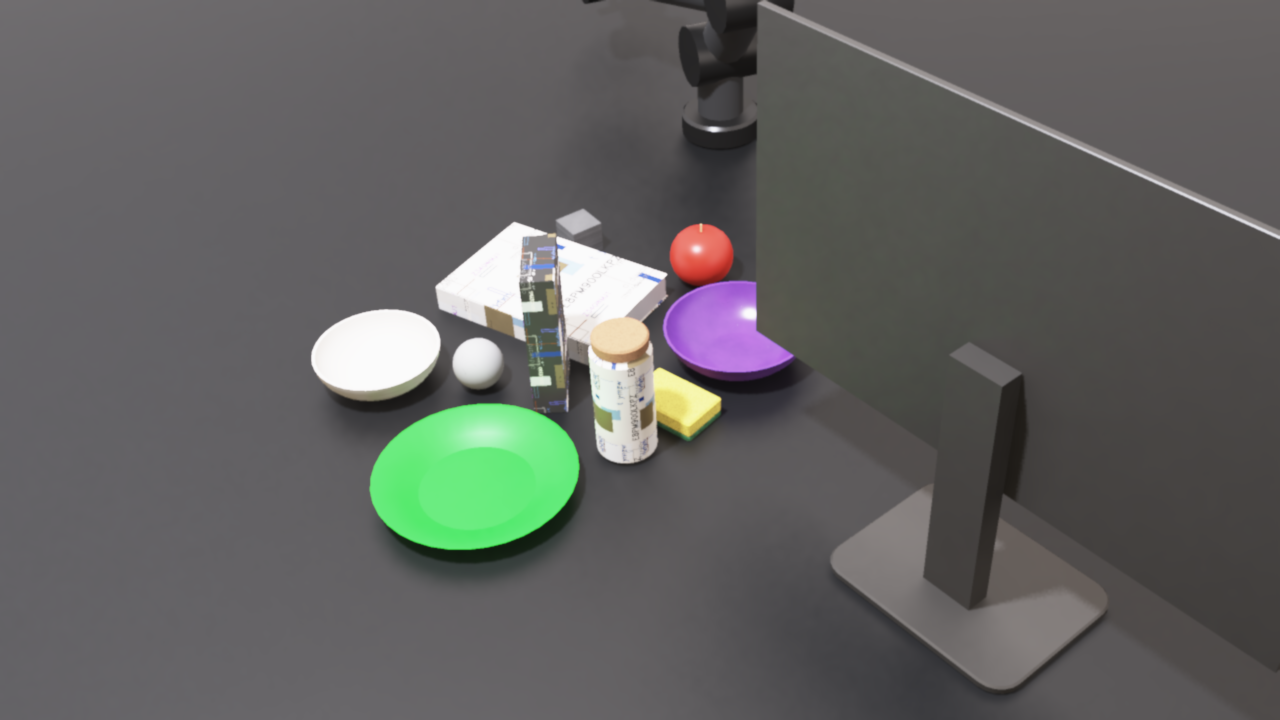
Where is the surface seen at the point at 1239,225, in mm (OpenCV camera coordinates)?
(389, -87, 920)

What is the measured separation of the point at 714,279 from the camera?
1.695m

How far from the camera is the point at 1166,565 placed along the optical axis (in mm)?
1110

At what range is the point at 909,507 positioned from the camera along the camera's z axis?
4.607 feet

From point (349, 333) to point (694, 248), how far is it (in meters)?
0.415

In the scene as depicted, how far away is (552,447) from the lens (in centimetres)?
148.7

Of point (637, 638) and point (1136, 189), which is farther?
point (637, 638)

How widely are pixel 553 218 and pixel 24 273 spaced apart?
0.680 metres

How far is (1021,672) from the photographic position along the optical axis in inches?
48.93

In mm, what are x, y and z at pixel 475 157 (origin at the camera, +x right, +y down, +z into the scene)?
(-230, -283, 1982)

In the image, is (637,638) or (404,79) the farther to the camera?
(404,79)

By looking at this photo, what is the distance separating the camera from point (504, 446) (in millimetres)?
1509

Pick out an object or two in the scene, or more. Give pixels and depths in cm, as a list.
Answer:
- ball [478, 363]: 155.4 cm
- jar [623, 389]: 141.5 cm

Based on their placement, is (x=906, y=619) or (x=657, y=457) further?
(x=657, y=457)

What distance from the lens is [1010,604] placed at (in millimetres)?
1303

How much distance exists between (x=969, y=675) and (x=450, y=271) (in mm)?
839

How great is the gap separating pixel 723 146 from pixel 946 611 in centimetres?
85.9

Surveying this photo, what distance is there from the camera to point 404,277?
69.54 inches
